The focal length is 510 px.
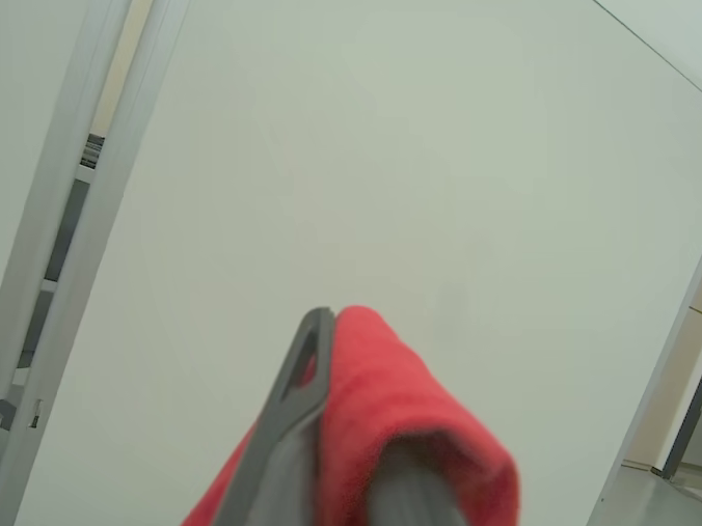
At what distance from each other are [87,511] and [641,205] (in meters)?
0.973

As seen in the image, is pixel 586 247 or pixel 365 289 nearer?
pixel 365 289

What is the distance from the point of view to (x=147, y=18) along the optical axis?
542mm

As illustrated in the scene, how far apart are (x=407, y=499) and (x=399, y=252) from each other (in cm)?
66.1

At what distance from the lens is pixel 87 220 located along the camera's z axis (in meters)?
0.545

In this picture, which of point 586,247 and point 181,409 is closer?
point 181,409

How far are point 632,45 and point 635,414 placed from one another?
660mm

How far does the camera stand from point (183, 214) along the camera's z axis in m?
0.587

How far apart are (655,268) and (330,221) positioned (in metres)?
0.653

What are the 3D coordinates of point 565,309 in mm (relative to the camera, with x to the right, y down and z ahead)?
(360, 80, 878)

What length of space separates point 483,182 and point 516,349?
0.927 ft

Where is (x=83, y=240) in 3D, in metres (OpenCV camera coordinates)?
(-0.294, -0.025, 0.545)

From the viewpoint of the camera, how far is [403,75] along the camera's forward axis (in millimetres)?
684

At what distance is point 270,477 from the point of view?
7.0 centimetres

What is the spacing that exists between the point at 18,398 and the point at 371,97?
0.556m

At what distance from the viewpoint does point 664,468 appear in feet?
12.479

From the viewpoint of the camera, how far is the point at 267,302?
64.8 cm

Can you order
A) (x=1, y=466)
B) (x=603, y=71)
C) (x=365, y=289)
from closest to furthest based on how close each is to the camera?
(x=1, y=466)
(x=365, y=289)
(x=603, y=71)

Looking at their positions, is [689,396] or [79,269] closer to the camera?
[79,269]

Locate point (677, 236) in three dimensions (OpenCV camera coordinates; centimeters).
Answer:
(60.2, -4.9, 97.2)

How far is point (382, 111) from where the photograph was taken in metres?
0.679

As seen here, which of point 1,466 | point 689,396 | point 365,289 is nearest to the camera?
point 1,466

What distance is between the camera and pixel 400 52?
67.6 centimetres
